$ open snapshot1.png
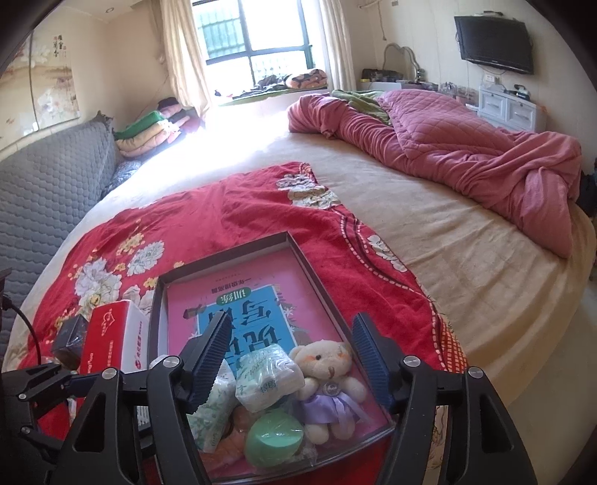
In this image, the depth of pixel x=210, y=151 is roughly 1046 millimetres.
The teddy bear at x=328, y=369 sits 179 millimetres from the camera.
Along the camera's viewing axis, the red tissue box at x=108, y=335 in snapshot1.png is 182 millimetres out.
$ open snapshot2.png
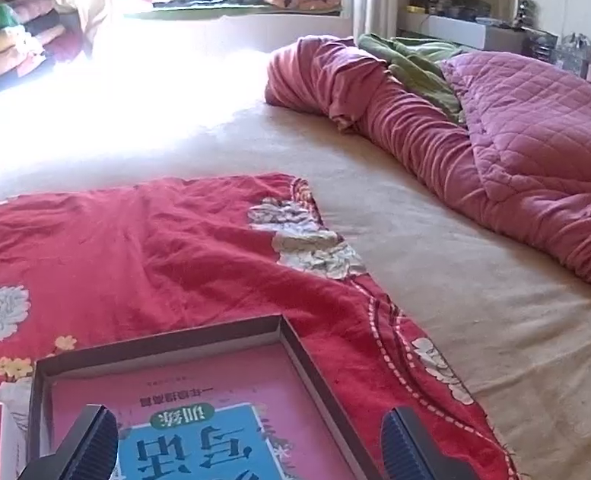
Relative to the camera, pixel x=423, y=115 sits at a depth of 867 millimetres.
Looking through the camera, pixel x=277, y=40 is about 2906 millimetres away.
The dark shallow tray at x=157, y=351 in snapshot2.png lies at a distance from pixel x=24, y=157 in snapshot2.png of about 722 millimetres.
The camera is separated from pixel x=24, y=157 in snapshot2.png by 875 millimetres.
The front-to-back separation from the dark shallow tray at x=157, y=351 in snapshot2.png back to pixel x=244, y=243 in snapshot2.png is 189 millimetres.
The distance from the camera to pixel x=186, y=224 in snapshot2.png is 602 millimetres.
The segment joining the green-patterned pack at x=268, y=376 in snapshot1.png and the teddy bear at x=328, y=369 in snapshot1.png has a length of 54 millimetres.
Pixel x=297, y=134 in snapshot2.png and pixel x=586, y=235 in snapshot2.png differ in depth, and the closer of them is pixel x=586, y=235 in snapshot2.png.
